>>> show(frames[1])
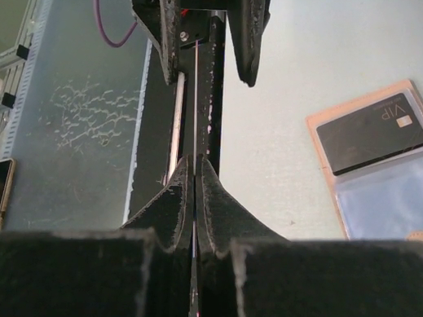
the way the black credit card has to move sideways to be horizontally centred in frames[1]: left.
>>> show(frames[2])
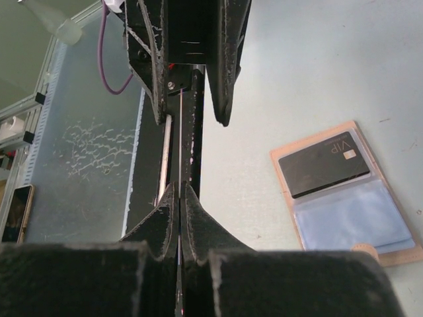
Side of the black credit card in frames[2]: right.
